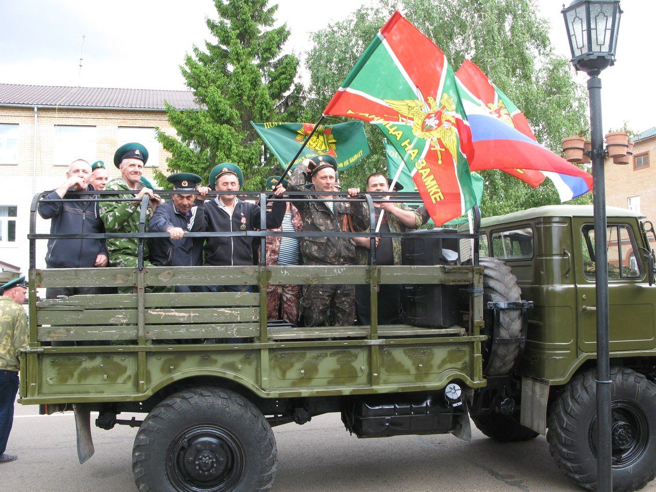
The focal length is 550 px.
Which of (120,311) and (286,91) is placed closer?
(120,311)

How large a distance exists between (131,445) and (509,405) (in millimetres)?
3952

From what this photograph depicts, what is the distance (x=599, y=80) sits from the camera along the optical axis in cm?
388

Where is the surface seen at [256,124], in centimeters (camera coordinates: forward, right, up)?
(823, -108, 183)

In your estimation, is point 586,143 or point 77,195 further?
point 586,143

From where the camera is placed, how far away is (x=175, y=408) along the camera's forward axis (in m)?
3.87

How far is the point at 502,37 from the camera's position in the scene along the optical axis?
16.2m

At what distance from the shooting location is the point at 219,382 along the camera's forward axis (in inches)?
163

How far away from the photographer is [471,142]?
4.55 m

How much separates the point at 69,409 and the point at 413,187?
473 cm

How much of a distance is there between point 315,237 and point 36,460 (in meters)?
3.69

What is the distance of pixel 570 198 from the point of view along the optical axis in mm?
4766

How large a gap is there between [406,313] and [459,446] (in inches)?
74.2

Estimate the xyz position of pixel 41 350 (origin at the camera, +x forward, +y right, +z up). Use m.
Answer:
(3.76, -1.97, -0.72)

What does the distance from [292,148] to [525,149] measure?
457cm

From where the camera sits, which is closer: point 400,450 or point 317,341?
point 317,341

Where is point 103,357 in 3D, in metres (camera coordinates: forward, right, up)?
(3.85, -1.58, -0.79)

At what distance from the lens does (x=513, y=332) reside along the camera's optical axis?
446cm

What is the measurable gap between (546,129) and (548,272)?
39.5ft

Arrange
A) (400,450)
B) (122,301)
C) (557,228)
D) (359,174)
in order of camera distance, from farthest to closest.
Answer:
(359,174)
(400,450)
(557,228)
(122,301)

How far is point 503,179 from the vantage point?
14.7m

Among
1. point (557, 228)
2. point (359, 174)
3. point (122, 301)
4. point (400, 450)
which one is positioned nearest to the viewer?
point (122, 301)

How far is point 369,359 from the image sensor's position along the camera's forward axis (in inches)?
163
